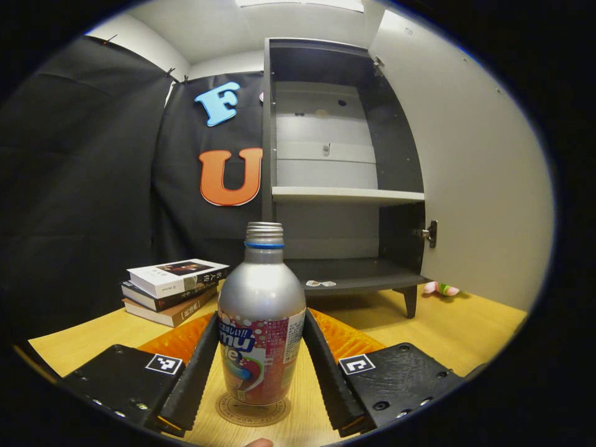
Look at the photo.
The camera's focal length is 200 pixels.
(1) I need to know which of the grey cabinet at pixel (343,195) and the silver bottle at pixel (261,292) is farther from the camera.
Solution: grey cabinet
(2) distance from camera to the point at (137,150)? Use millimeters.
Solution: 617
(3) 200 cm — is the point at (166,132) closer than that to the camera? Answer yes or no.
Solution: yes
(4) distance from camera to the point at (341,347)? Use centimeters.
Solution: 8.9
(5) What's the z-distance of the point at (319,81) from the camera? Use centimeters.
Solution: 61.3
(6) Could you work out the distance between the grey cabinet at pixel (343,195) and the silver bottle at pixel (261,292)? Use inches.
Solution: 10.9
